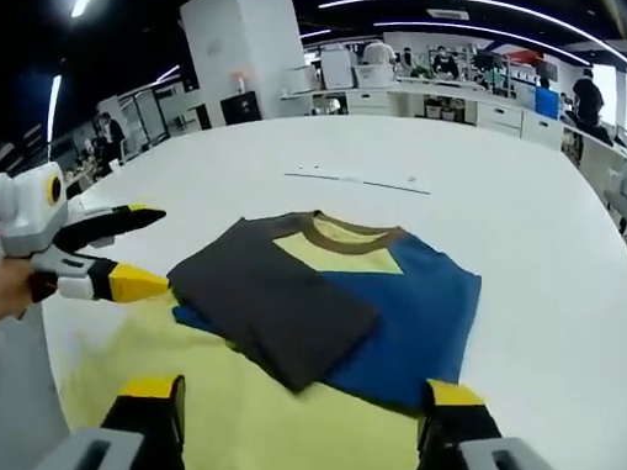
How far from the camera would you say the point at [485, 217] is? About 12.8 in
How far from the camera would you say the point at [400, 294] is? About 9.3 in
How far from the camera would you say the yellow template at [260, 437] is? About 5.8 in
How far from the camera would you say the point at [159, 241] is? About 16.3 in
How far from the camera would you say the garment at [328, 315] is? About 9.1 in
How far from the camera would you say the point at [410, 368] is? About 6.7 in
